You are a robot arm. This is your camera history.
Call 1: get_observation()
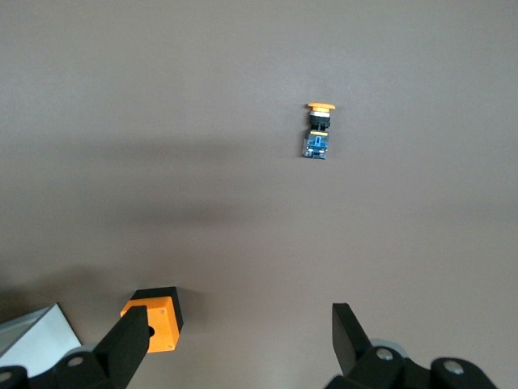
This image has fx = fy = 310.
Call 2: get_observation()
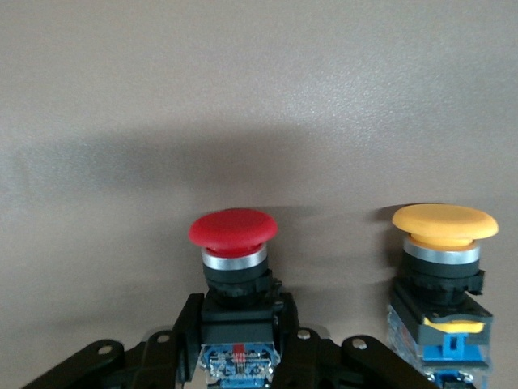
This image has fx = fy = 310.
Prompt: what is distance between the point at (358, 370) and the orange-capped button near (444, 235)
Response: It comes to 6.2 cm.

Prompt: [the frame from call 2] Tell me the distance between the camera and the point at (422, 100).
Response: Roughly 14.1 cm.

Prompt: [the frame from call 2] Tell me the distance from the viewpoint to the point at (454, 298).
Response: Somewhere near 13.0 cm.

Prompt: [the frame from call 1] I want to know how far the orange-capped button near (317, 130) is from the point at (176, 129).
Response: Best guess: 21.0 cm.

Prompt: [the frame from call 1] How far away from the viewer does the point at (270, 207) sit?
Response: It's about 50.0 cm away.

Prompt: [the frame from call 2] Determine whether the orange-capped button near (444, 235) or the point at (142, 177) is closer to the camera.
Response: the orange-capped button near (444, 235)

